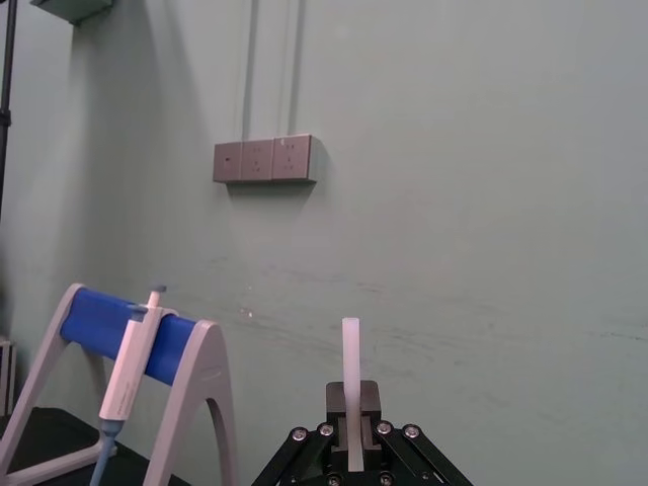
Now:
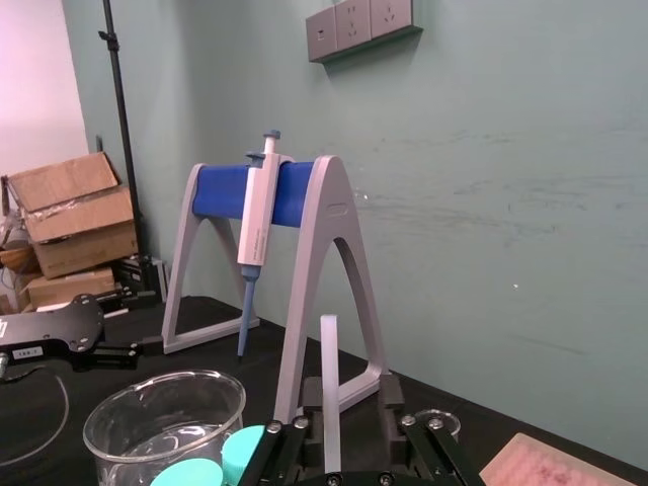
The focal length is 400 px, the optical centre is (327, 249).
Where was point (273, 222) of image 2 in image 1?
[146, 373]
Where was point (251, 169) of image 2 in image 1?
[131, 322]
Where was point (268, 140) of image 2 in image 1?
[153, 293]
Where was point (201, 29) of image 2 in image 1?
[110, 118]
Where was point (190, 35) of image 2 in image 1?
[97, 120]
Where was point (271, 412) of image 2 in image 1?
out of view
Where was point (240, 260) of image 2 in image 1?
[102, 414]
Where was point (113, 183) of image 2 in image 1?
out of view
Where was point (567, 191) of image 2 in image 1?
[420, 343]
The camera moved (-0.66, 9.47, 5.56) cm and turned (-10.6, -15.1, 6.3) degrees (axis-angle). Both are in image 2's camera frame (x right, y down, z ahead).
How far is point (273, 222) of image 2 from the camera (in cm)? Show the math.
In image 1: (146, 373)
Lens distortion: small
Corrected for the turn = (146, 373) rotated by (10.6, 15.1, -6.3) degrees = (275, 301)
Parallax in y = 301 - 222 = 79 px
Pixels from centre = 301 - 249 = 52 px
Depth = (focal length × move down - pixels from centre × move ahead) / parallax = (400 × 9.47 - 52 × 5.56) / 79 = (3788 - 289.12) / 79 = 3498.88 / 79 = 44.3 cm
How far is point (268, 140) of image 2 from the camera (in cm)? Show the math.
In image 1: (153, 293)
Lens distortion: small
Corrected for the turn = (153, 293) rotated by (10.6, 15.1, -6.3) degrees = (270, 230)
Parallax in y = 230 - 140 = 90 px
Pixels from centre = 230 - 249 = -19 px
Depth = (focal length × move down - pixels from centre × move ahead) / parallax = (400 × 9.47 - (-19) × 5.56) / 90 = (3788 - (-105.64)) / 90 = 3893.64 / 90 = 43.3 cm
